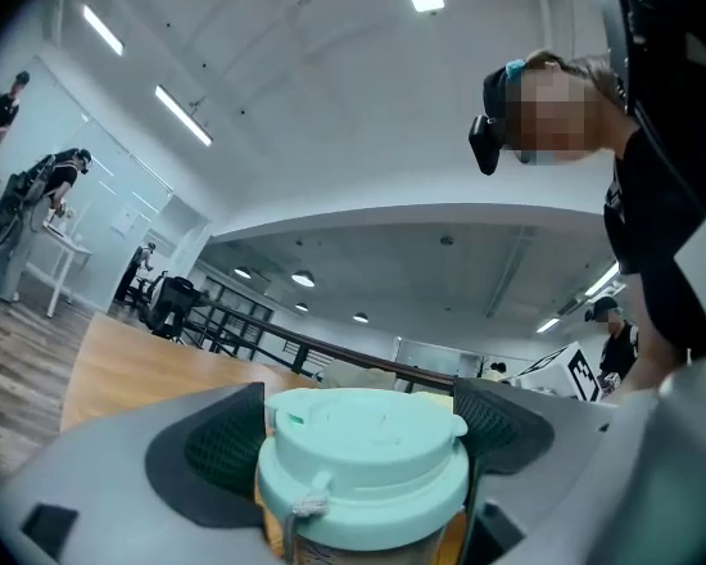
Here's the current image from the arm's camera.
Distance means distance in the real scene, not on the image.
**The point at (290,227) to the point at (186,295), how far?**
1.57 meters

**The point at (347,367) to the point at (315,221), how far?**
1.64 meters

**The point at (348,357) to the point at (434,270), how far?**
3.50 meters

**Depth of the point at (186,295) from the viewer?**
2.02 meters

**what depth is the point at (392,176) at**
1.73 meters

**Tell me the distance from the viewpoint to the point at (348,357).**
1.05 meters

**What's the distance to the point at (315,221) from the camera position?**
2.04 meters

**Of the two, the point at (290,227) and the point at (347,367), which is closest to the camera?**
The point at (347,367)

